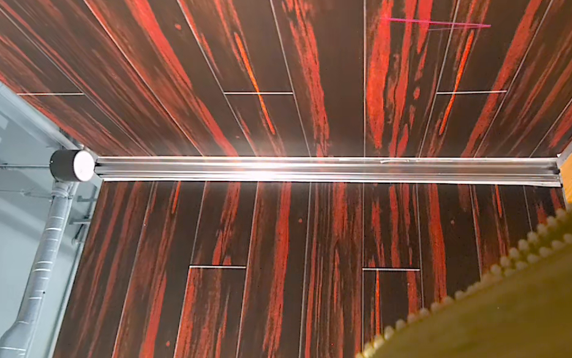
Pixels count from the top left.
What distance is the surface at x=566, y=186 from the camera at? 68 centimeters.
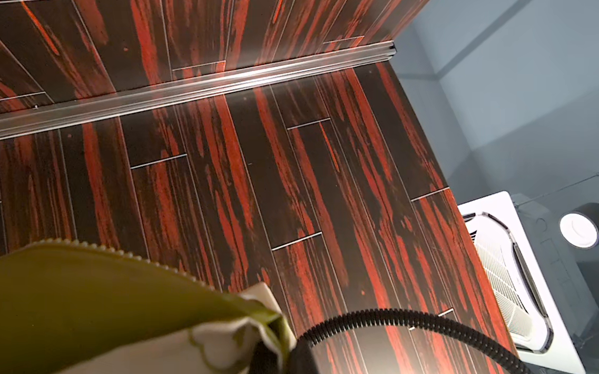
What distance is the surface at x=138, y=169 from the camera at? 68 centimeters.
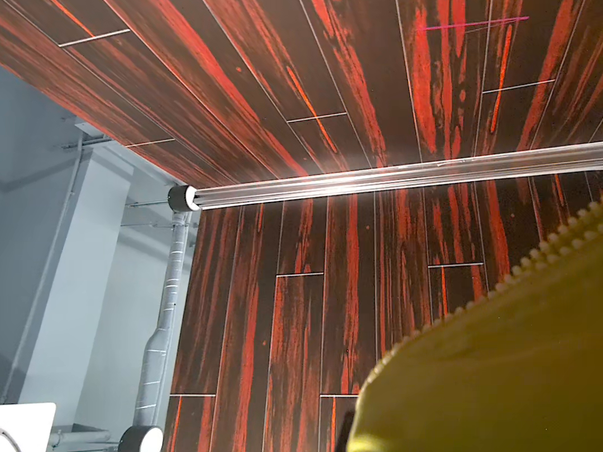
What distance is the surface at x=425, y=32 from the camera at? 47 centimeters.
